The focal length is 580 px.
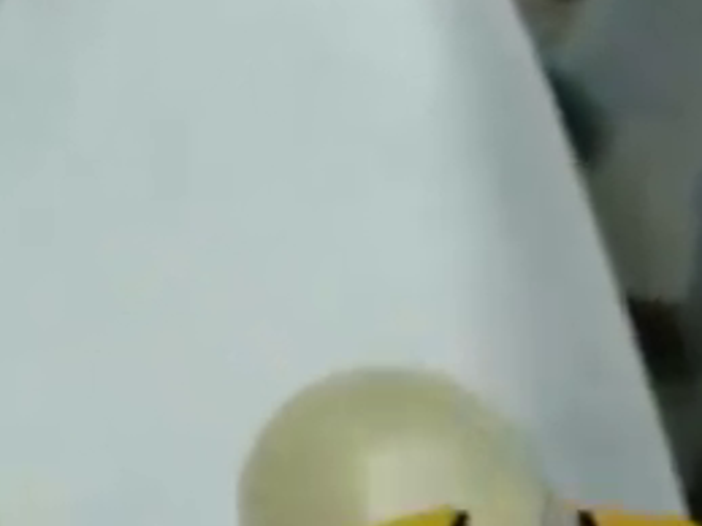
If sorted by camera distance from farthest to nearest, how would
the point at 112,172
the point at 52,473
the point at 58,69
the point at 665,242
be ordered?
the point at 58,69
the point at 112,172
the point at 52,473
the point at 665,242

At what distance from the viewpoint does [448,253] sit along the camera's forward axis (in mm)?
236

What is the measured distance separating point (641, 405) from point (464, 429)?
108mm

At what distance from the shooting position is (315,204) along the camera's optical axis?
0.261m

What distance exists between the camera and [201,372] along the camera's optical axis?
9.77 inches

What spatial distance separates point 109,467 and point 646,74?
0.293 metres

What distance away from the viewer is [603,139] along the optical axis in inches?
9.14

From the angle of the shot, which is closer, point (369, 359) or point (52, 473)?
point (369, 359)

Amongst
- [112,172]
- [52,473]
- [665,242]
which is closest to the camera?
[665,242]

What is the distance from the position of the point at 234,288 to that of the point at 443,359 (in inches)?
3.90

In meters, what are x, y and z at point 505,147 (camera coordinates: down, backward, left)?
(-0.051, -0.246, -0.067)

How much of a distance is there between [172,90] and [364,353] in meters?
0.192

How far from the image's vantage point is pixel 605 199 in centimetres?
23.6

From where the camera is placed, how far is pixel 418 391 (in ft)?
0.432

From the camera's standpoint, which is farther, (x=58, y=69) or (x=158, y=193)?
(x=58, y=69)

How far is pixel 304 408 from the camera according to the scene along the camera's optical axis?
137mm

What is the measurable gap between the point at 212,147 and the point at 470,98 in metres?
0.132

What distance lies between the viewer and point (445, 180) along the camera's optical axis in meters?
0.248

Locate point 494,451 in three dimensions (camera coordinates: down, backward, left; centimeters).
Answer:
(4.4, -12.6, -3.2)

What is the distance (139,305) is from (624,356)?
22.0 centimetres

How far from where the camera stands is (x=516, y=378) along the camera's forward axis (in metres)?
0.212

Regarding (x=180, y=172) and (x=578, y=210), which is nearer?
(x=578, y=210)

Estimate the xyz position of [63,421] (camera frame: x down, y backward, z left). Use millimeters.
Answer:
(76, -261, 151)
